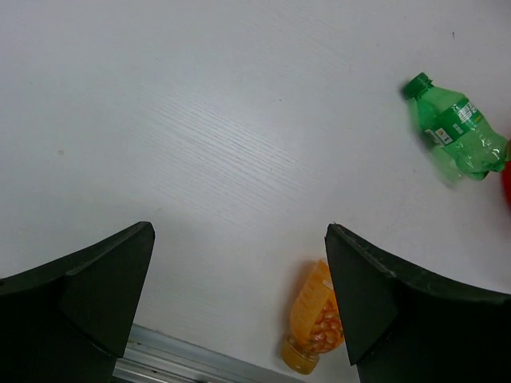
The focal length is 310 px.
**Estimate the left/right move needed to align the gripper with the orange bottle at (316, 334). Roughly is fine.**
8 cm to the right

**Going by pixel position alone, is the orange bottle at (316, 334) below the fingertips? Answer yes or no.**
yes

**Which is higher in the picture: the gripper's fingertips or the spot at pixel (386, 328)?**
the gripper's fingertips

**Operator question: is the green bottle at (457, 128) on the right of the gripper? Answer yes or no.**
yes

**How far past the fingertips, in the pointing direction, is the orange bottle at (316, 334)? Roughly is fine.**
1 cm

